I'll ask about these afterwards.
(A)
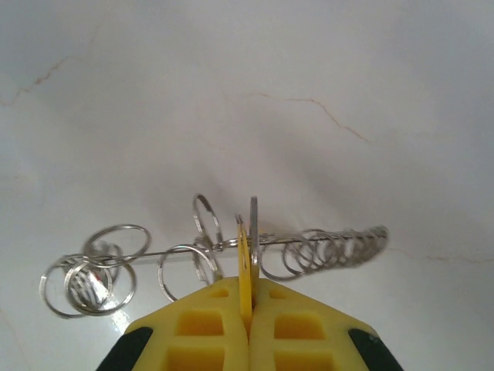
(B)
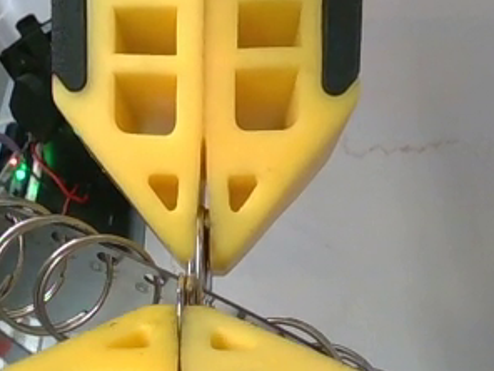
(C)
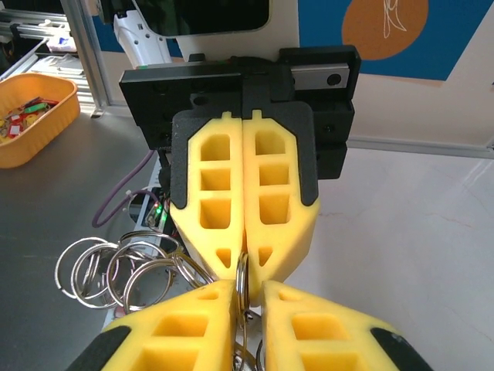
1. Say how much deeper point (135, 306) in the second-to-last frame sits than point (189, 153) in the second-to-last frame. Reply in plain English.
The offset in depth of point (135, 306) in the second-to-last frame relative to point (189, 153) in the second-to-last frame is 0.326 m.
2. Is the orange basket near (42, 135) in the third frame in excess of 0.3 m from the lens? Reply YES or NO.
YES
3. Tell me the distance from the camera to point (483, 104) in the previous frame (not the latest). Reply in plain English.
From where the picture was taken, point (483, 104) in the previous frame (not the latest) is about 0.539 m away.
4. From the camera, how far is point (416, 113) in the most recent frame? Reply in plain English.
Looking through the camera, point (416, 113) in the most recent frame is about 0.746 m away.
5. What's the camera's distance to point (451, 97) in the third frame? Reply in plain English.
Point (451, 97) in the third frame has a depth from the camera of 0.711 m.
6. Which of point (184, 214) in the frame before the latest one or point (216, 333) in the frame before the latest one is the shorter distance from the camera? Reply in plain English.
Comparing point (184, 214) in the frame before the latest one and point (216, 333) in the frame before the latest one, the smaller distance from the camera belongs to point (216, 333) in the frame before the latest one.
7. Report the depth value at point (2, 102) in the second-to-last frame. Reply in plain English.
The distance from the camera to point (2, 102) in the second-to-last frame is 0.535 m.
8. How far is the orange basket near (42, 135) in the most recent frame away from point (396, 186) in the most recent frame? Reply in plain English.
Point (396, 186) in the most recent frame lies at a distance from the orange basket near (42, 135) in the most recent frame of about 0.713 m.
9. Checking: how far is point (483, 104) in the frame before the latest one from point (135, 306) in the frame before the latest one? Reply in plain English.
The 3D distance between point (483, 104) in the frame before the latest one and point (135, 306) in the frame before the latest one comes to 0.315 m.
